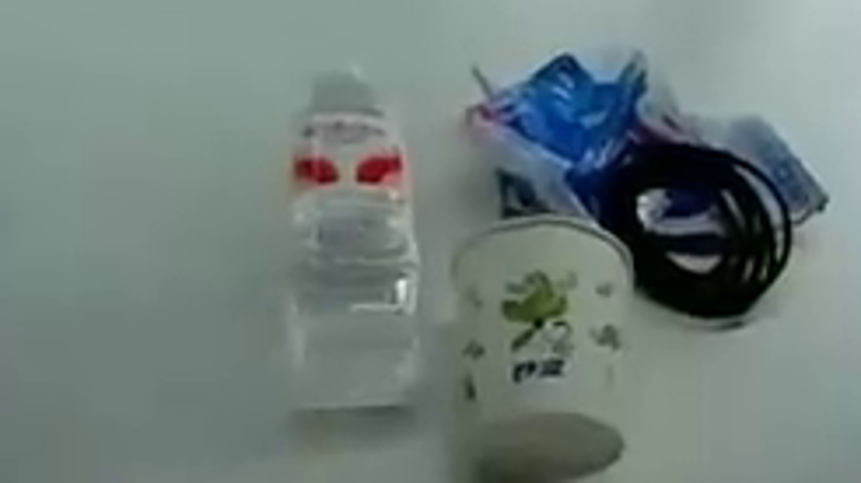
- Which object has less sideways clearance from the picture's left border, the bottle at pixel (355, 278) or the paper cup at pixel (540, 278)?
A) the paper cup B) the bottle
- B
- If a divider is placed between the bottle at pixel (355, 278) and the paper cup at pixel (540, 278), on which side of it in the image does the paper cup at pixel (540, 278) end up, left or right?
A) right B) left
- A
